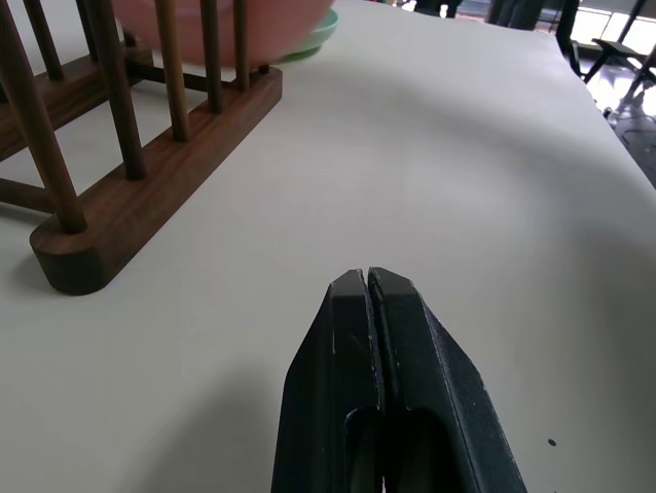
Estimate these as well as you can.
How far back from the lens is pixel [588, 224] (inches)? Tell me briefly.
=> Looking through the camera, pixel [588, 224] is about 8.5 inches away.
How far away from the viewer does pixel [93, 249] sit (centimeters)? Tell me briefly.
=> Seen from the camera, pixel [93, 249] lies at a depth of 13.9 centimeters.
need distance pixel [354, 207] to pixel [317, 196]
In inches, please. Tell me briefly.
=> The 3D distance between pixel [354, 207] and pixel [317, 196] comes to 0.8 inches.
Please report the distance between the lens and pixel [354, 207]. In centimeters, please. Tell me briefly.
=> Pixel [354, 207] sits 20.5 centimeters from the camera.
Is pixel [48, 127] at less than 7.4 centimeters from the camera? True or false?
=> false
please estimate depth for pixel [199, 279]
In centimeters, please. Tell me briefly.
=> Seen from the camera, pixel [199, 279] lies at a depth of 15.8 centimeters.
